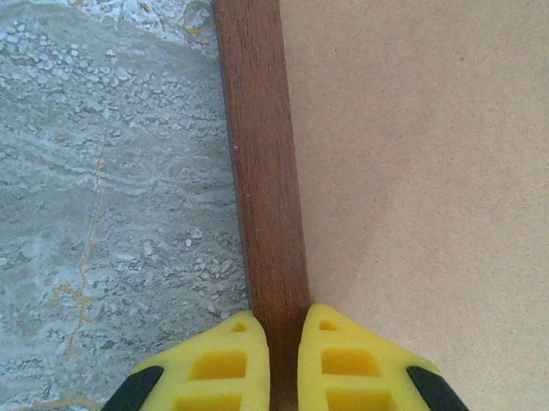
- distance from camera to the point at 346,132: 10.2 cm
- sensor-to-point at 210,247 distance: 9.6 cm
- depth to the point at 40,318: 8.8 cm
- viewer distance to the point at 327,100: 10.0 cm
- the point at 262,194 z distance from camera: 8.7 cm
- the point at 398,56 distance from viewpoint: 10.3 cm
- the point at 40,318 ↔ the point at 346,132 distance: 10.0 cm
